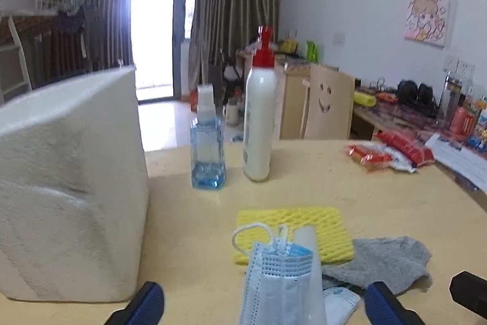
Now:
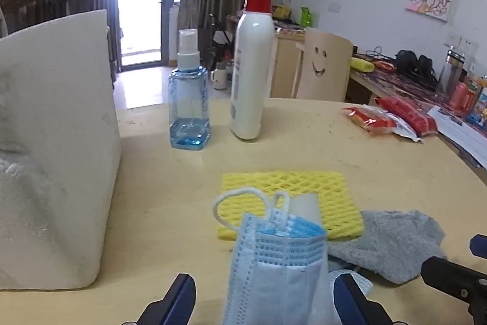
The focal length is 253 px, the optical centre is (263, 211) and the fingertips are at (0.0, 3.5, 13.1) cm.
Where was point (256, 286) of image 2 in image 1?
[263, 293]
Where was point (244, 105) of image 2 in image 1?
[254, 151]
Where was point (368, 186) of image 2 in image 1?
[363, 218]
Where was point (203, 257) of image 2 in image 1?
[223, 278]
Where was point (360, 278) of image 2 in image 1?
[350, 293]
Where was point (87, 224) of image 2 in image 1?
[129, 250]
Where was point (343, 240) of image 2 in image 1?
[337, 264]
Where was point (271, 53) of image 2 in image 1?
[277, 99]
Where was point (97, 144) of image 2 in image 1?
[134, 185]
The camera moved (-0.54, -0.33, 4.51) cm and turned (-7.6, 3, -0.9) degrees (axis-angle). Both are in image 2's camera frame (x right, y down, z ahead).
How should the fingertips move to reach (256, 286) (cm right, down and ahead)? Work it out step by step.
In image 1: (263, 293)
Lens distortion: small
Without the rotation = (263, 293) rotated by (7.6, -3, 0.9) degrees = (249, 257)
Disparity in y = 257 - 286 = -29 px
Pixels from centre = 257 - 211 = 46 px
Depth = (focal length * move down - pixels from centre * move ahead) / disparity = (253 * (-0.33) - 46 * 4.51) / (-29) = (-83.49 - 207.46) / (-29) = -290.95 / (-29) = 10.0 cm
Right of the camera = (x - centre x) * depth / focal length = (256 - 263) * 10.0 / 253 = -0.3 cm
Down from the camera = (y - centre y) * depth / focal length = (286 - 211) * 10.0 / 253 = 3.0 cm
From the fingertips = (right, down, depth) - fingertips = (-0.3, 3.0, 10.0) - (0.0, 3.5, 13.1) = (-0.3, -0.5, -3.1) cm
Is that point where the fingertips would close? maybe
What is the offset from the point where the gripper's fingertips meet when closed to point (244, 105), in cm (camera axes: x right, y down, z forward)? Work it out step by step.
In image 1: (254, 151)
Lens distortion: small
Without the rotation = (254, 151) rotated by (7.6, -3, 0.9) degrees = (241, 114)
Disparity in y = 114 - 105 = 9 px, too small to triangulate
Depth ≈ 25.3 cm
Right of the camera ≈ -2.1 cm
Down from the camera ≈ -11.3 cm
From the fingertips = (right, down, depth) - fingertips = (-2.1, -11.3, 25.3) - (0.0, 3.5, 13.1) = (-2.1, -14.8, 12.2) cm
Is that point where the fingertips would close? no
